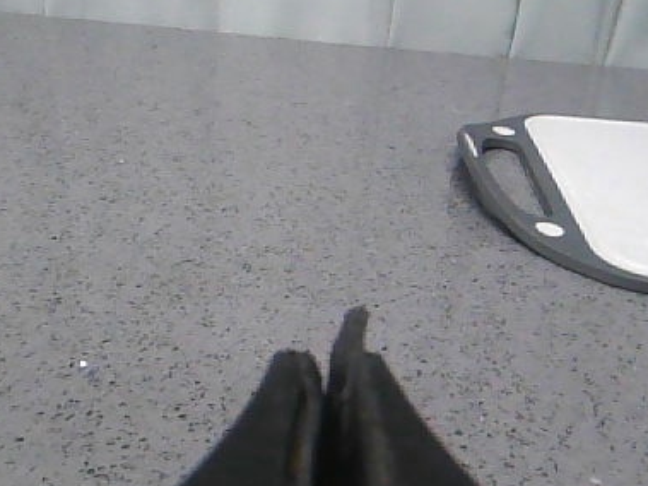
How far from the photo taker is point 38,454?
283mm

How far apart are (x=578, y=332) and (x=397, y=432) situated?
0.976 feet

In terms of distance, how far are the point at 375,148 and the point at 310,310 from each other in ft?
0.68

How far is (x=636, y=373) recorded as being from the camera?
350 millimetres

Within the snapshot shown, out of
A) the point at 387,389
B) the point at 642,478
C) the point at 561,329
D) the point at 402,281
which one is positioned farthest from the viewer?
the point at 402,281

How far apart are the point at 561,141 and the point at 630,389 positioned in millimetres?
269

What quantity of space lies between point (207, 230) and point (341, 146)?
5.95 inches

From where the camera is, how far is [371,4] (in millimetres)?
760

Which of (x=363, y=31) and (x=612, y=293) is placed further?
(x=363, y=31)

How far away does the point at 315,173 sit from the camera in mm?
507

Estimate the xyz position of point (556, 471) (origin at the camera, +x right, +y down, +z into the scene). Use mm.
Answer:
(81, 79, 294)

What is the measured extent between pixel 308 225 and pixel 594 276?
0.484 feet

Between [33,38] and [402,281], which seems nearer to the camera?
[402,281]

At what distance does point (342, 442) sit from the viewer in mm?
109

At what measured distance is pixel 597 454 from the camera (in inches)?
11.97

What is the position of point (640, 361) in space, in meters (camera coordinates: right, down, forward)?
(0.134, 0.050, 0.357)

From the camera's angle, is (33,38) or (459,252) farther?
(33,38)

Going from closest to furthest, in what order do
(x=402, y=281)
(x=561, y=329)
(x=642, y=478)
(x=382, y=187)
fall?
1. (x=642, y=478)
2. (x=561, y=329)
3. (x=402, y=281)
4. (x=382, y=187)

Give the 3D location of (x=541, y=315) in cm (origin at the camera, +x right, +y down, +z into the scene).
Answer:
(9.9, 3.3, 38.3)

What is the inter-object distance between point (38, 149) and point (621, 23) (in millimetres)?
538

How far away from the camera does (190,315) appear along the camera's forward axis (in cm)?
36.0

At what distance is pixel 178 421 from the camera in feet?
0.99

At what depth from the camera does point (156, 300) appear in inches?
14.53
